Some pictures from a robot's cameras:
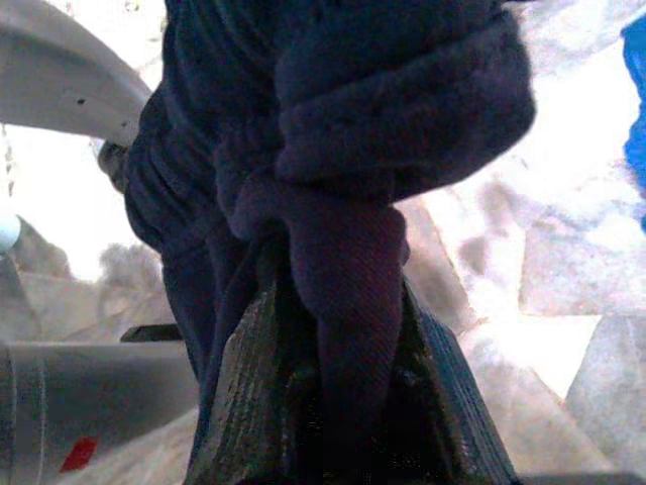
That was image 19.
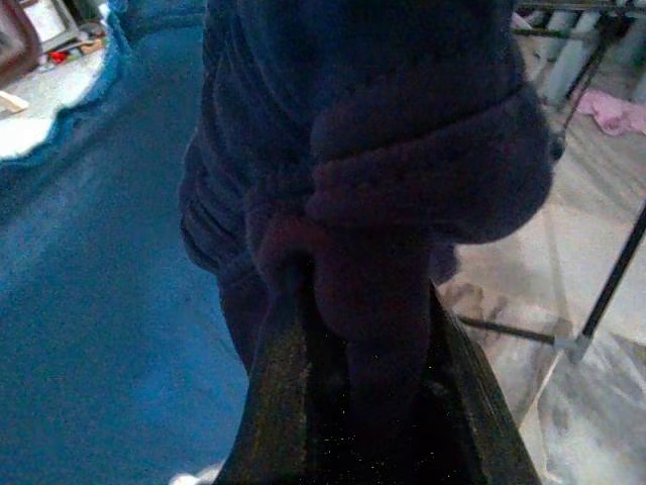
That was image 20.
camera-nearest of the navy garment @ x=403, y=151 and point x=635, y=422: The navy garment @ x=403, y=151.
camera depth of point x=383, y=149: 5.8 centimeters.
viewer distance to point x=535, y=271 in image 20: 86.6 centimeters.
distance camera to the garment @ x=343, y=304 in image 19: 6.1 centimeters.
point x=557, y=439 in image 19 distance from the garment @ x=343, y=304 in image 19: 77.3 centimeters.
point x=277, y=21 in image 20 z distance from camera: 6.4 centimeters.
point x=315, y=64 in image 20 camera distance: 6.2 centimeters.
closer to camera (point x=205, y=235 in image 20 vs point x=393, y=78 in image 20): Point x=393, y=78 in image 20.
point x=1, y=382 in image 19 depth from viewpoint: 21.9 centimeters.
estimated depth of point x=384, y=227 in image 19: 6.3 centimeters.
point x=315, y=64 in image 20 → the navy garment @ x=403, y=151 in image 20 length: 2.0 centimeters.
